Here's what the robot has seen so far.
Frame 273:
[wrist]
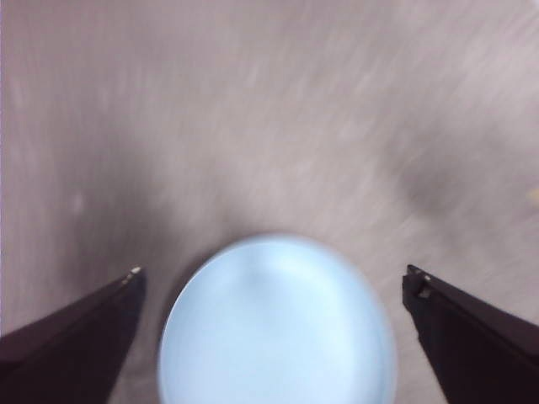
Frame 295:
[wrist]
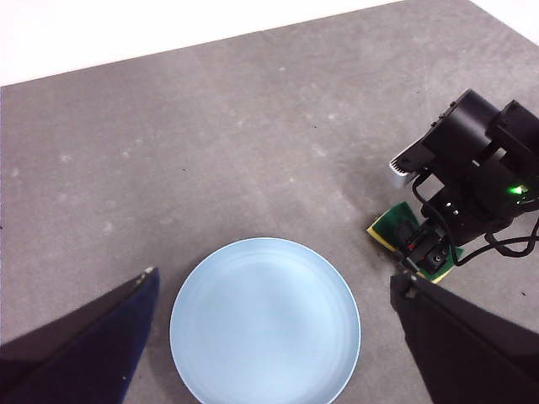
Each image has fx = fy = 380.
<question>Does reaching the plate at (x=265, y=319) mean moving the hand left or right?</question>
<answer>left</answer>
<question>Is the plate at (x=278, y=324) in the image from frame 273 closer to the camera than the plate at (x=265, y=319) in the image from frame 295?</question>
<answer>Yes</answer>
